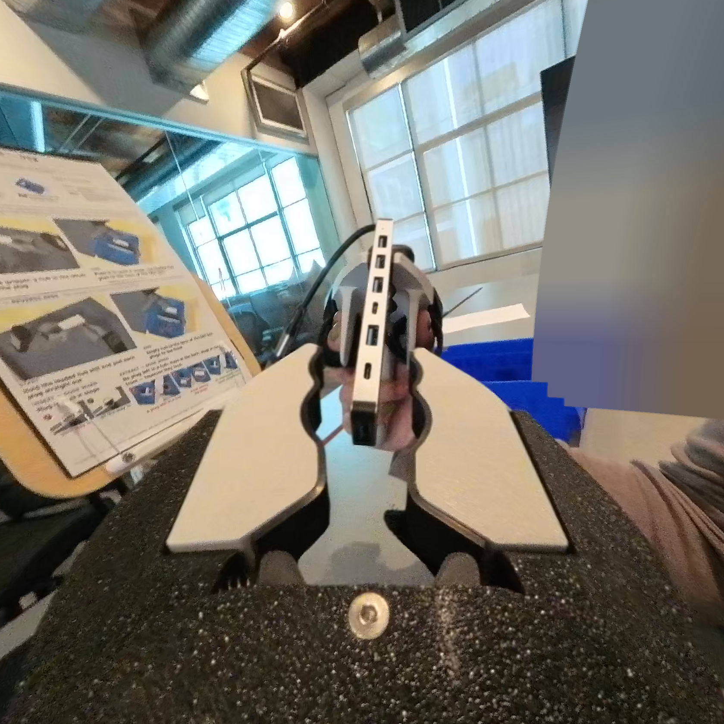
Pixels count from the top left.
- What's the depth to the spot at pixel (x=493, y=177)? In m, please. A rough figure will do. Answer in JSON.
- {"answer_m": 3.79}
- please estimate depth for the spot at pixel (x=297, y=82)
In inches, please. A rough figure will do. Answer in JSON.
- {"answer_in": 158}
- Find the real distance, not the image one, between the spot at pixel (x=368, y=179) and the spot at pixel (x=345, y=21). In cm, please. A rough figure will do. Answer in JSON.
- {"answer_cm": 140}
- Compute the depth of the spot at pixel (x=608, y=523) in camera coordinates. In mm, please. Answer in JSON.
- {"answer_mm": 63}
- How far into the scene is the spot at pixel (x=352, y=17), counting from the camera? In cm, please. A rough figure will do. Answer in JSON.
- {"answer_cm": 354}
